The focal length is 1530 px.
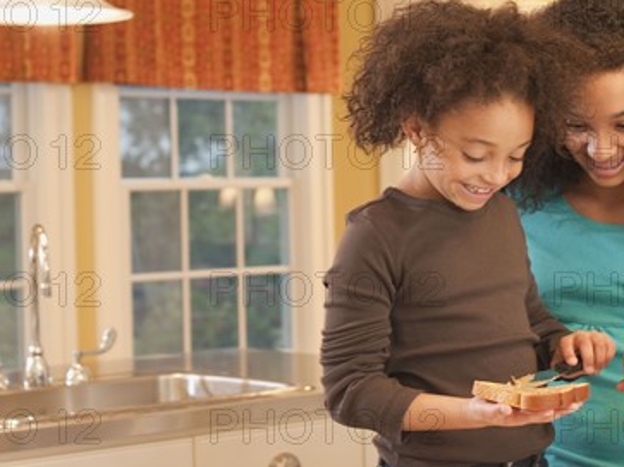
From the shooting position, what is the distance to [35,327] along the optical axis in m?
3.77

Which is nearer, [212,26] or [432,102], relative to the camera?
[432,102]

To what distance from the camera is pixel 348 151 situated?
6.04m

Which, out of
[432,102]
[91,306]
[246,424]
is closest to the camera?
[432,102]

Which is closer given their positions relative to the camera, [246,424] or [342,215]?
[246,424]

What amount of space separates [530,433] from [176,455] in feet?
4.70

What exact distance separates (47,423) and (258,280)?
2.85 m

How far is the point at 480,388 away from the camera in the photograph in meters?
1.70

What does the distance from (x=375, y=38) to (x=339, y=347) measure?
0.44 metres

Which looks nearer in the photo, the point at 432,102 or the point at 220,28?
the point at 432,102

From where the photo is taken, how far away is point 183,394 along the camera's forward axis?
3979 mm

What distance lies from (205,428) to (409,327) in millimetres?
1447

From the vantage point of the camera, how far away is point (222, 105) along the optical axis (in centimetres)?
576

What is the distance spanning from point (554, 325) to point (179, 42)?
3.56 meters

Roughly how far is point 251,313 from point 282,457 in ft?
8.20

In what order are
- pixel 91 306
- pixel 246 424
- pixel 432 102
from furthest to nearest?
pixel 91 306 > pixel 246 424 > pixel 432 102

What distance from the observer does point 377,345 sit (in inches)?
71.6

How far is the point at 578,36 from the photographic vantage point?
207cm

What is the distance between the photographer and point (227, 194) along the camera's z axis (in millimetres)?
5772

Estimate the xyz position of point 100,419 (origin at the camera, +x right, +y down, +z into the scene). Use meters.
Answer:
(-0.43, 0.38, 3.13)

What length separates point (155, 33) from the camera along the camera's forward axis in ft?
17.6

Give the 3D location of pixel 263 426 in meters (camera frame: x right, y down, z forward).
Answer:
(-0.11, 0.42, 3.37)

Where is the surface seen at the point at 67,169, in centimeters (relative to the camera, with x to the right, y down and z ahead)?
(-83, -22, 526)
